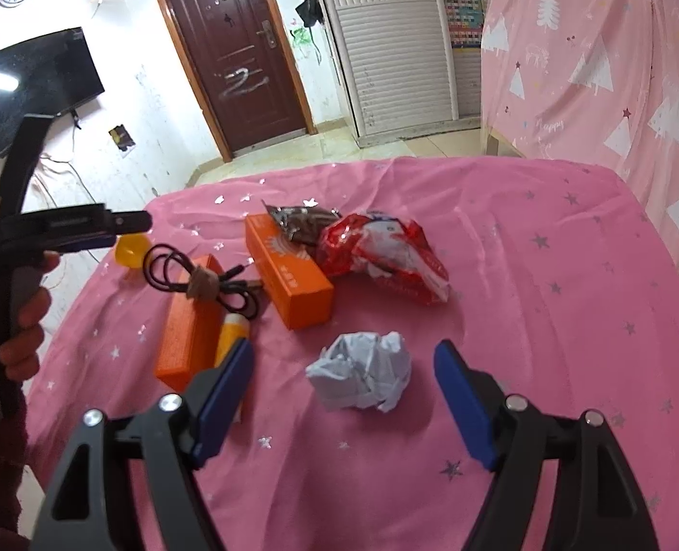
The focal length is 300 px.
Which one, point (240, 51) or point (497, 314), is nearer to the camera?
point (497, 314)

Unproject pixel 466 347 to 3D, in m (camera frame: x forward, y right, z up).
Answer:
(0.129, 0.060, -0.034)

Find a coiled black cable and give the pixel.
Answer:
(204, 283)

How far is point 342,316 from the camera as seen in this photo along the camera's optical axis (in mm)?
158

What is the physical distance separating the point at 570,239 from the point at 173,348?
0.829 feet

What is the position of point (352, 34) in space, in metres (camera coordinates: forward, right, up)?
(1.375, 0.077, 1.492)

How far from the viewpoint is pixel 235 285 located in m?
0.17

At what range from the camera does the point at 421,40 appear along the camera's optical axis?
1.41m

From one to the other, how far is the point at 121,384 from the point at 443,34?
222.6cm

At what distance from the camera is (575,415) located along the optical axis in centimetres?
8.9

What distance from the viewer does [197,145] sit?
2.33 meters

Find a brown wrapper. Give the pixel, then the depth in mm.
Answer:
(303, 223), 179 mm

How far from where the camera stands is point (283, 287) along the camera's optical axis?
0.464 feet

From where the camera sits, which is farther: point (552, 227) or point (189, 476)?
point (552, 227)

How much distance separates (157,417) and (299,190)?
0.23 metres

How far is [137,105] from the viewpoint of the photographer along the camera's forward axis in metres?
1.54

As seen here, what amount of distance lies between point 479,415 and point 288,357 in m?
0.10

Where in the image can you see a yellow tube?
(231, 336)

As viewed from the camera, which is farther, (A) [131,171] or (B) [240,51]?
(B) [240,51]

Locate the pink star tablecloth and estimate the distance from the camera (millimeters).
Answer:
(530,305), 133 millimeters

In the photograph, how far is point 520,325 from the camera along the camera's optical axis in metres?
0.13

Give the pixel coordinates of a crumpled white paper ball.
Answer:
(363, 371)
